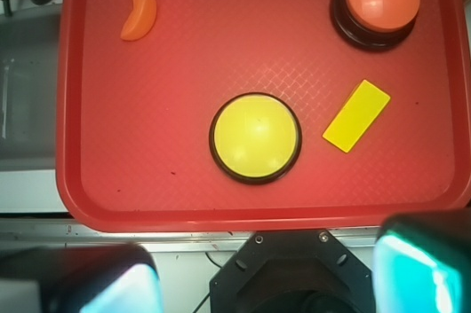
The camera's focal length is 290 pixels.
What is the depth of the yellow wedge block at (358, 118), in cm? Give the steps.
Actual size ~ 3.5 cm
Opposite edges: (343, 106), (369, 126)
Size in pixels = sqrt((369 - 343)**2 + (126 - 106)**2) = 33 px
Distance from the camera = focal length * actual size / size in pixels = 290 * 3.5 / 33 = 30.8 cm
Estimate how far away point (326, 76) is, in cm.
31.7
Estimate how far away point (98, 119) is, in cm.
31.5
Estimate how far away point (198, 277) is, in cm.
31.7
